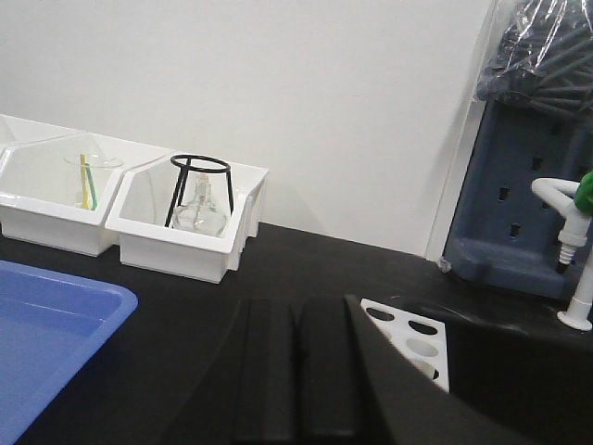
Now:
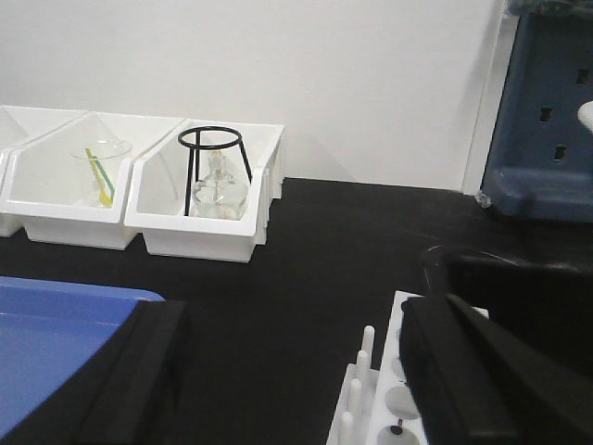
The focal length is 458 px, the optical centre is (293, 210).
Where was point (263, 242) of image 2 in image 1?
[235, 268]
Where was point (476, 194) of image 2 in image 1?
[438, 260]
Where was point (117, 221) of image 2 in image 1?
[97, 223]
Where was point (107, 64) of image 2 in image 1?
[112, 94]
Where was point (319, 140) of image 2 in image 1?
[298, 191]
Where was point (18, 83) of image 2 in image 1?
[21, 99]
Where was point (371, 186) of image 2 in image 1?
[341, 241]
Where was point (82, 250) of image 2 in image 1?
[53, 251]
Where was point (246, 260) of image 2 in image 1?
[217, 281]
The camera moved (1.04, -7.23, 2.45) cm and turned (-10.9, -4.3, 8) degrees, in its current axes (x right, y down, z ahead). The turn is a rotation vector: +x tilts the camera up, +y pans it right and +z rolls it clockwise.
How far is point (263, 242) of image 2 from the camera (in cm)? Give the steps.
In image 1: (235, 268)
Lens distortion: small
Corrected for the turn = (235, 268) rotated by (10.9, 4.3, -8) degrees = (272, 186)
Parallax in y = 186 − 242 = -56 px
Pixels from centre = 186 − 210 = -24 px
Depth = (focal length × move down − pixels from centre × move ahead) ÷ parallax = (458 × (-7.23) − (-24) × 2.45) ÷ (-56) = (-3311.34 − (-58.8)) ÷ (-56) = -3252.54 ÷ (-56) = 58.1 cm
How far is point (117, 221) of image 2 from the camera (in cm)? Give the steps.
In image 1: (97, 223)
Lens distortion: small
Corrected for the turn = (97, 223) rotated by (10.9, 4.3, -8) degrees = (133, 161)
Parallax in y = 161 − 221 = -60 px
Pixels from centre = 161 − 210 = -49 px
Depth = (focal length × move down − pixels from centre × move ahead) ÷ parallax = (458 × (-7.23) − (-49) × 2.45) ÷ (-60) = (-3311.34 − (-120.05)) ÷ (-60) = -3191.29 ÷ (-60) = 53.2 cm
